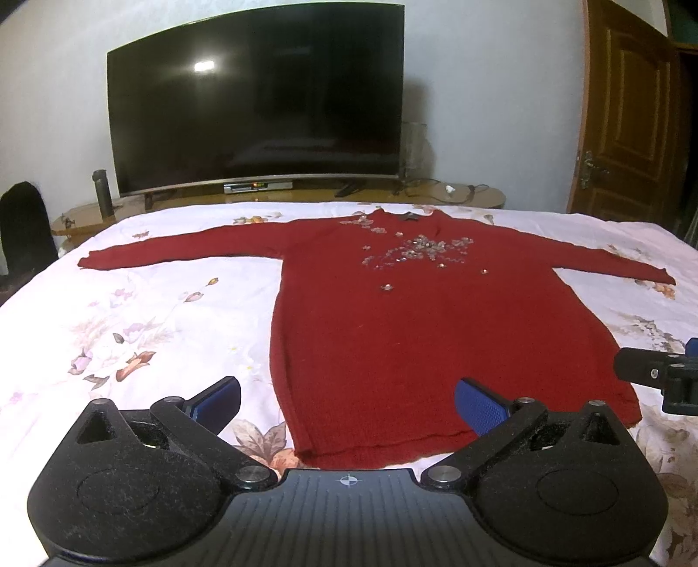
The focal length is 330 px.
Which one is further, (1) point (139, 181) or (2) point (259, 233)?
(1) point (139, 181)

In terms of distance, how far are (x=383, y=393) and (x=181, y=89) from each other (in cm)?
125.8

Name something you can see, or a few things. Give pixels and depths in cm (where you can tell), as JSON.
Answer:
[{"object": "large dark TV", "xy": [258, 100], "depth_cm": 98.2}, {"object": "red knit sweater", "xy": [428, 332], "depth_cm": 34.4}, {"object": "wooden TV bench", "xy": [458, 196], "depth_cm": 121.4}, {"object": "wooden door", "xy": [624, 109]}, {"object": "dark bottle", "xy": [100, 192], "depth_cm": 98.6}, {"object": "floral bedsheet", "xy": [131, 314], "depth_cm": 35.9}]

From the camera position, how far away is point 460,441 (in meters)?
0.228

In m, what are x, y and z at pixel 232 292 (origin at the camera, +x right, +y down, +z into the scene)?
(-0.154, -0.010, 0.411)

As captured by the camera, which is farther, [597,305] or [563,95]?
[563,95]

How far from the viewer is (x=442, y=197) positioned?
1.191 metres

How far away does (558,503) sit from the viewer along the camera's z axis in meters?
0.043

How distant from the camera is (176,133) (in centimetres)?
100.7

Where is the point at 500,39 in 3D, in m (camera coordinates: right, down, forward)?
(0.718, -1.234, 1.046)

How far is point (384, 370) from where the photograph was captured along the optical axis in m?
0.296

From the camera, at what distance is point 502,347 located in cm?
32.0

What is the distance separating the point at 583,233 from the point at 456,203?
1.750 ft

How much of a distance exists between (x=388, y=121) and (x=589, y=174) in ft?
3.704

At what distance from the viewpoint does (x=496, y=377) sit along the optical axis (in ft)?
0.931

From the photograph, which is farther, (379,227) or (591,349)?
(379,227)

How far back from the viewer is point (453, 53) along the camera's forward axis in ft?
3.657

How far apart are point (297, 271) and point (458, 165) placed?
1286 millimetres
